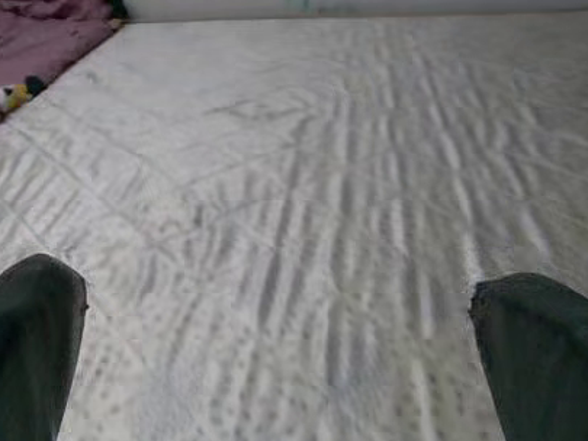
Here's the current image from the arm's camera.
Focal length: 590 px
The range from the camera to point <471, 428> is 43.8 cm.
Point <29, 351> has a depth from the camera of 7.2 cm.
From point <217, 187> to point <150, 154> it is 14.4 cm.
